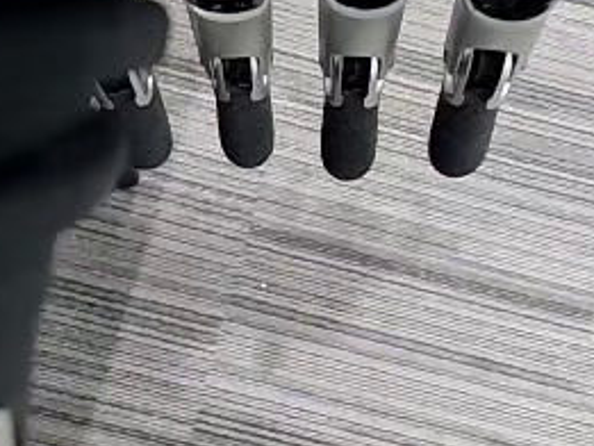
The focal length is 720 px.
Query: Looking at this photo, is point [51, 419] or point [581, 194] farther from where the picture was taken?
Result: point [581, 194]
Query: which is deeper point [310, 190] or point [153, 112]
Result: point [310, 190]
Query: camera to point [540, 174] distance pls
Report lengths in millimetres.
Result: 682 mm
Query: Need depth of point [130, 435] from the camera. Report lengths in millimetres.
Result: 576 mm
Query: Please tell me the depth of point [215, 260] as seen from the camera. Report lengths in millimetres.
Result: 635 mm
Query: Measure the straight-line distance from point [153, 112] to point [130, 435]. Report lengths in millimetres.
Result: 456 mm
